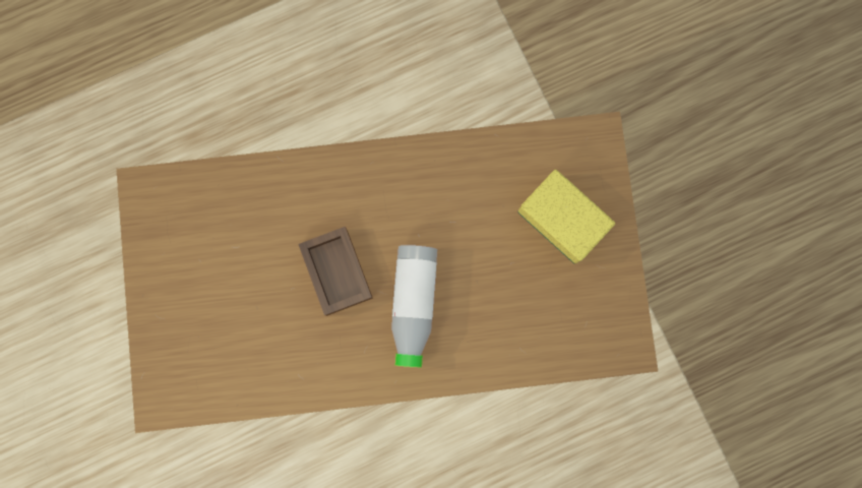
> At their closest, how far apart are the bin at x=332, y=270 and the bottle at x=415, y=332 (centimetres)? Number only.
2.5
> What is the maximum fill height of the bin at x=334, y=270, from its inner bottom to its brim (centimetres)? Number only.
1.7
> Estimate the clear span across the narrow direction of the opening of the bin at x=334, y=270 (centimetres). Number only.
4.0
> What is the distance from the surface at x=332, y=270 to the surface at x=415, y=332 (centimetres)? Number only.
12.3
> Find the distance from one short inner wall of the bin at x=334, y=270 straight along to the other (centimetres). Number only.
6.9
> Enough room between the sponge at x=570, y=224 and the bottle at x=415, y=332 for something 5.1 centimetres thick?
Yes.
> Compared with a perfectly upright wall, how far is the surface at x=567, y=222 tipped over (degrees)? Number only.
90
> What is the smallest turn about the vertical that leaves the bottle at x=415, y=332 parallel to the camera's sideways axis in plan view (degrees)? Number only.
86
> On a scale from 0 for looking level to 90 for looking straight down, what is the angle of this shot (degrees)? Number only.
83
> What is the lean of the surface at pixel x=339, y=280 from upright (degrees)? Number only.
90
